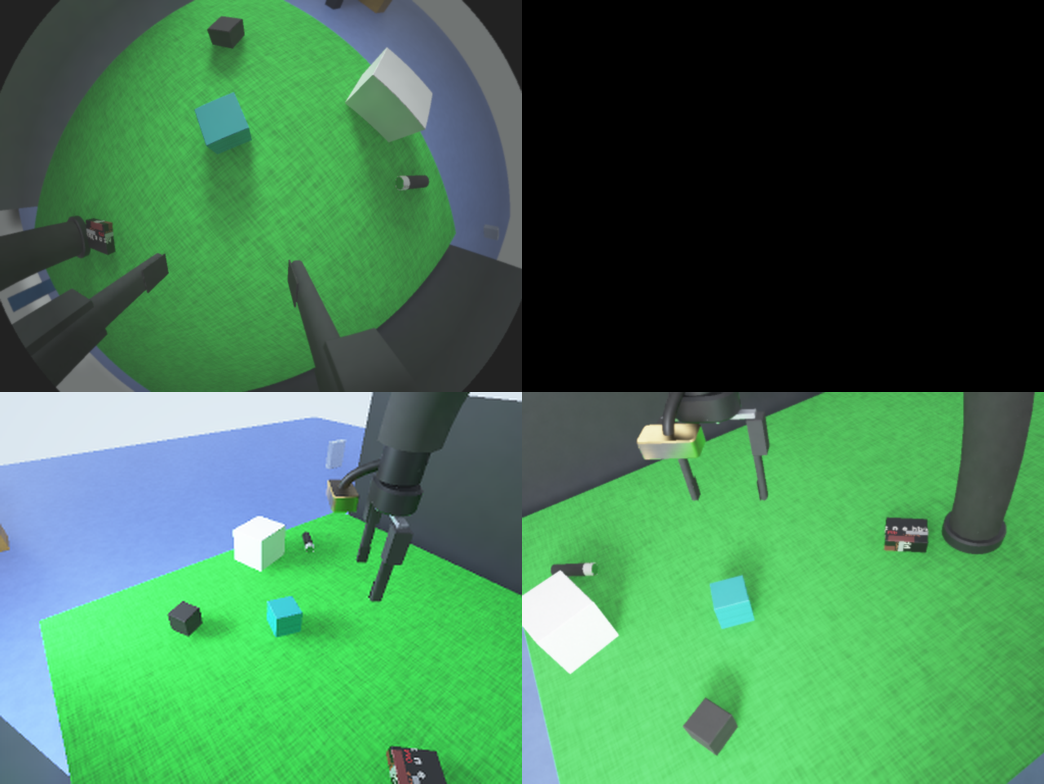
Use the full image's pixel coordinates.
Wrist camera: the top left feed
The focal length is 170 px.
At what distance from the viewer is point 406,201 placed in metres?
0.21

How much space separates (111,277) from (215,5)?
0.59m

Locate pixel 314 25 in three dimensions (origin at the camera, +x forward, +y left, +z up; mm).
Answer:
(199, -97, 310)

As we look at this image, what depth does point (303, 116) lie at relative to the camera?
0.685ft

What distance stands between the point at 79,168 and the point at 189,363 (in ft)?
1.55

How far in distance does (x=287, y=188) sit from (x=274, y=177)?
21 millimetres

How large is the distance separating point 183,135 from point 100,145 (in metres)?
0.19

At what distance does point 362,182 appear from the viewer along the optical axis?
0.694 feet

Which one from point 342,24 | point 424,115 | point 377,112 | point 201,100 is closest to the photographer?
point 424,115

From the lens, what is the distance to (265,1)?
0.643 feet

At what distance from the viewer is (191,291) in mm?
222

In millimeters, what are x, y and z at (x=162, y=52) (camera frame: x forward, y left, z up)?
(204, 178, 260)

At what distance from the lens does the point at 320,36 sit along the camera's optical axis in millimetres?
200

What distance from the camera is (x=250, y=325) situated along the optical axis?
0.732 feet

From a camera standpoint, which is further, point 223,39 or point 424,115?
point 223,39

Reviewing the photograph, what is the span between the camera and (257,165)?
0.21m

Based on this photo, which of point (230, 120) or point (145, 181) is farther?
point (145, 181)
